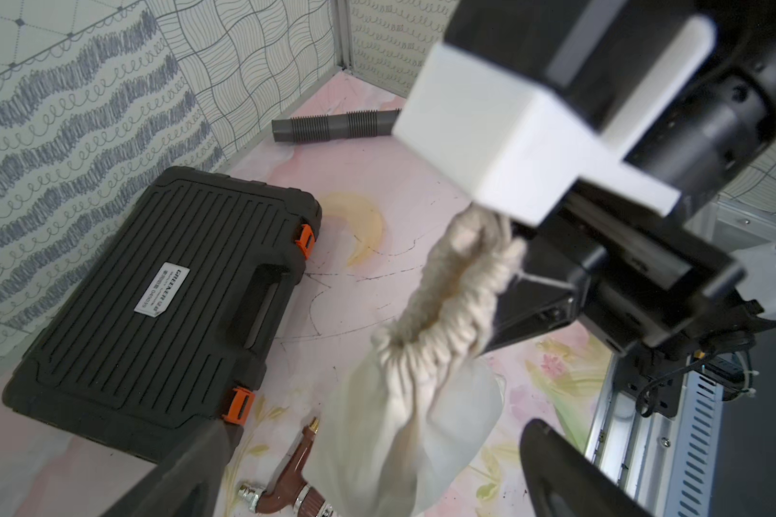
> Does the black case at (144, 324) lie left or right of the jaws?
That's left.
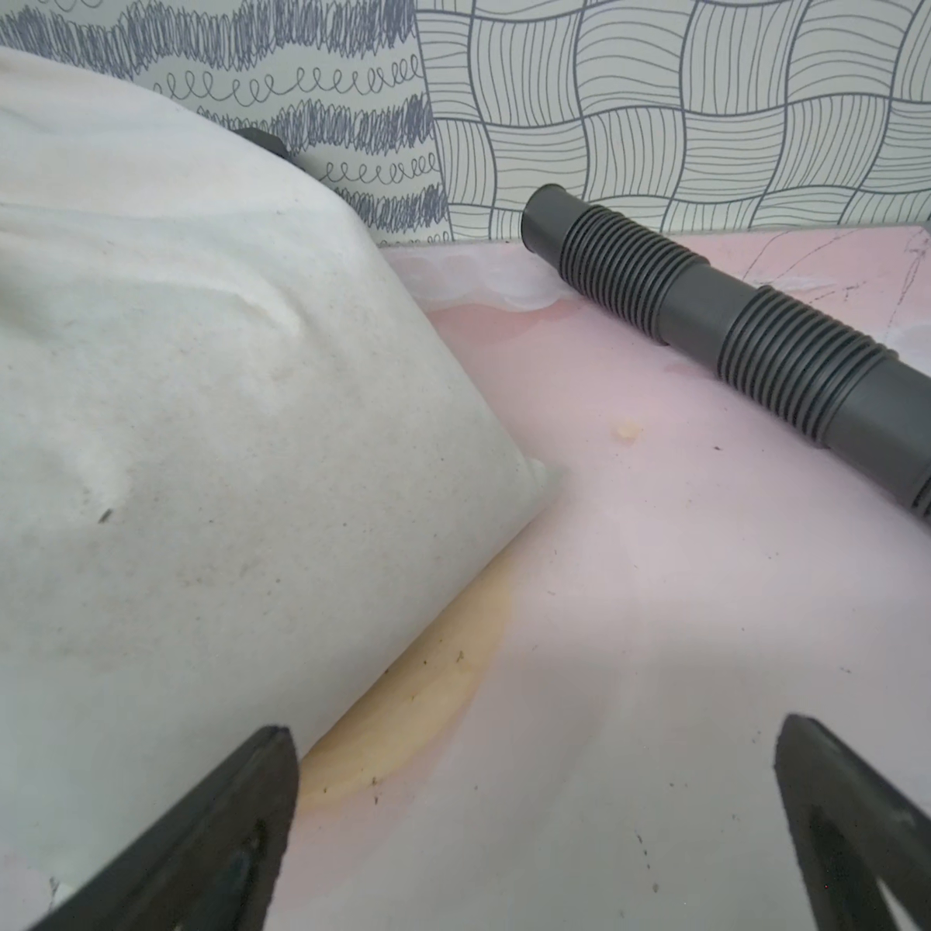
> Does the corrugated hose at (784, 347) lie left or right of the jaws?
That's right.
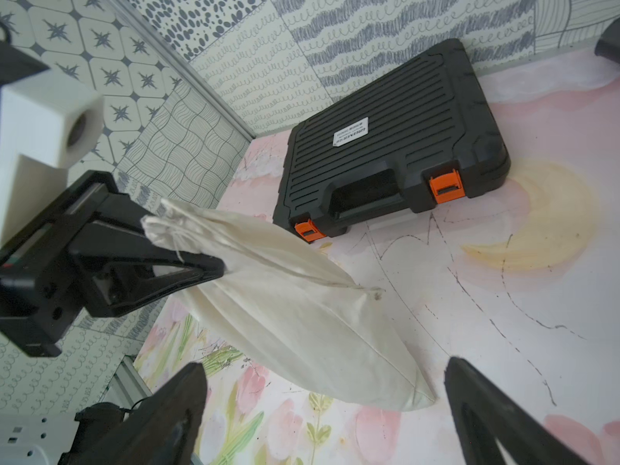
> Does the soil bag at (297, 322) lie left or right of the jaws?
That's left.
